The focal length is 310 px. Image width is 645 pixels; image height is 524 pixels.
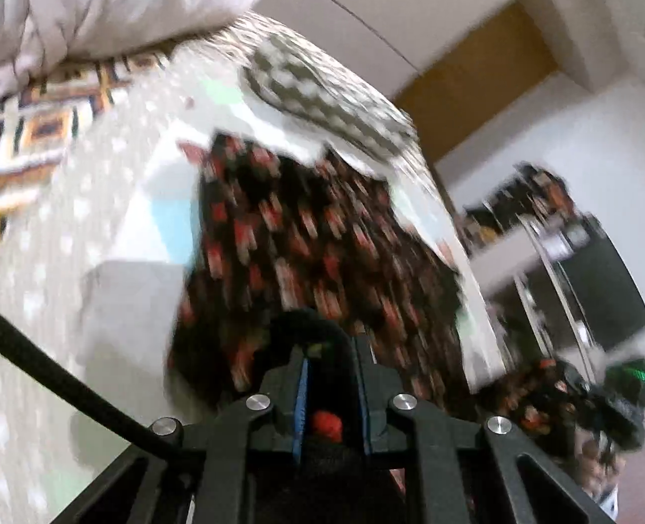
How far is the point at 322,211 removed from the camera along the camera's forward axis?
35.0cm

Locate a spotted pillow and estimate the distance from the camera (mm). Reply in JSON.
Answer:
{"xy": [329, 98], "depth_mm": 547}

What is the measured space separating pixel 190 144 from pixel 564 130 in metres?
3.177

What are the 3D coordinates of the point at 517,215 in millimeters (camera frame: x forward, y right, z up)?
(2025, 1509, 368)

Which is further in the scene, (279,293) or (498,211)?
(498,211)

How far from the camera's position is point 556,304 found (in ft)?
4.640

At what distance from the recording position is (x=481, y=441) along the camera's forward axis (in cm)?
6.3

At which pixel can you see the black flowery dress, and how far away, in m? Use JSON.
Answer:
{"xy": [315, 248], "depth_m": 0.311}

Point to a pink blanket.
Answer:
[85, 3]

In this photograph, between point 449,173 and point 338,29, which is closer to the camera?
point 338,29

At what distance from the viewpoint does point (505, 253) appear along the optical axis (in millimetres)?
1798

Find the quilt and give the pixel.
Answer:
(60, 288)

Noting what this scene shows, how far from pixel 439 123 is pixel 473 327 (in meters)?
2.897

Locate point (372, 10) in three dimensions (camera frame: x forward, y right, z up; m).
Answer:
(1.502, 0.312, 1.653)

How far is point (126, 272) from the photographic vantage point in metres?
0.211

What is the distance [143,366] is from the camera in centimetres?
18.5

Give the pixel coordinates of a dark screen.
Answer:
(604, 283)

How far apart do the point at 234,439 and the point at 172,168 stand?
0.310 meters

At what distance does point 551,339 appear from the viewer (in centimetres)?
137.5

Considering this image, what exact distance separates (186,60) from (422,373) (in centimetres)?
62.6

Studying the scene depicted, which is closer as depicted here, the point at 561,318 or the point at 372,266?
the point at 372,266

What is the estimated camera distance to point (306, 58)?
48.8 centimetres
